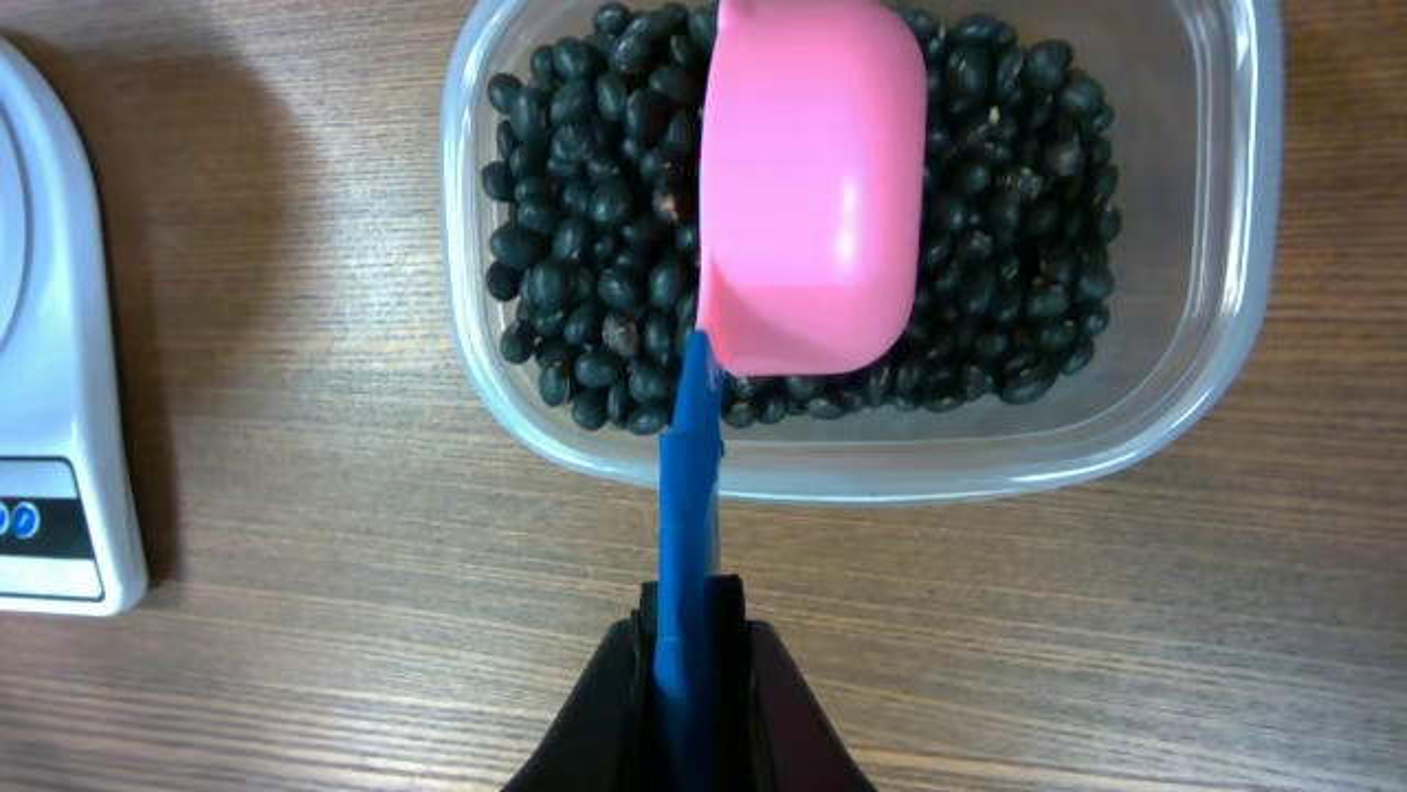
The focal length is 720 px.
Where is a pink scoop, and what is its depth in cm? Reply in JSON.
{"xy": [818, 78], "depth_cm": 12.0}
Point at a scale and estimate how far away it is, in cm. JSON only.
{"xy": [71, 546], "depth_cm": 25.4}
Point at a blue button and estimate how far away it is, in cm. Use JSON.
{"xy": [31, 526], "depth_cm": 25.5}
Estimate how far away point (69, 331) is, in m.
0.241
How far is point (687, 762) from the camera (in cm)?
7.1
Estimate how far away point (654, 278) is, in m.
0.149
